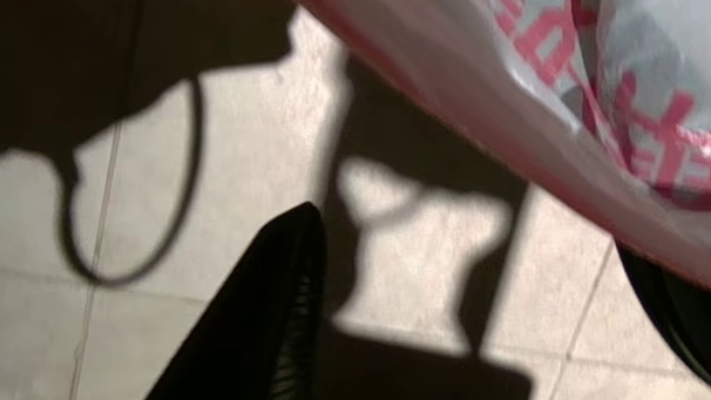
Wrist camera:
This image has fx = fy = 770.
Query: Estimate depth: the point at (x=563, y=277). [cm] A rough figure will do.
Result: 50 cm
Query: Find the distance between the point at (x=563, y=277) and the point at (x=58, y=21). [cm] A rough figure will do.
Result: 33 cm
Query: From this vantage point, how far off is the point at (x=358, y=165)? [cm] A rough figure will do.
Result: 45 cm
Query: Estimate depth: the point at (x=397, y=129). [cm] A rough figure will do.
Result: 45 cm
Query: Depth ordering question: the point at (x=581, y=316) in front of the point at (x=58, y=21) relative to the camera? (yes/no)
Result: No
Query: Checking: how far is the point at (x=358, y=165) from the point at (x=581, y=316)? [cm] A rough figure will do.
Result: 19 cm
